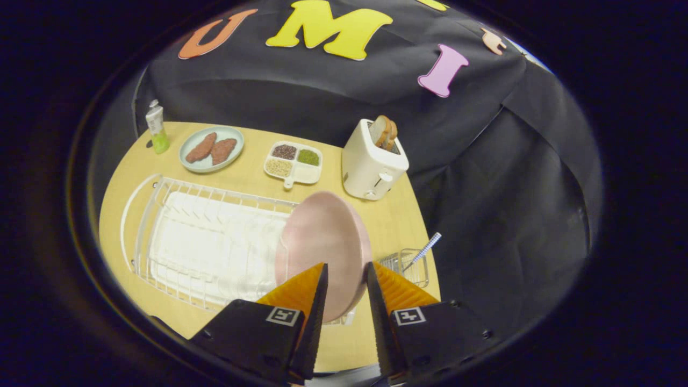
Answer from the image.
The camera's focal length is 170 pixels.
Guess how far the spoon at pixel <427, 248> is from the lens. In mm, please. Around 326 millimetres.
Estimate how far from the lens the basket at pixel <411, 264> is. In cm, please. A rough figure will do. About 36 centimetres from the camera.
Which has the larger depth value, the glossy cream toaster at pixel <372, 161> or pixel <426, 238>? Pixel <426, 238>, by depth.
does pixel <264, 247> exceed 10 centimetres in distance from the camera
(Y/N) Y
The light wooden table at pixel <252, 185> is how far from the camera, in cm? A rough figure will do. Roughly 41 centimetres from the viewpoint.
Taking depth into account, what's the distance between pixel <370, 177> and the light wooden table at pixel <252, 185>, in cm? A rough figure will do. ~32 centimetres
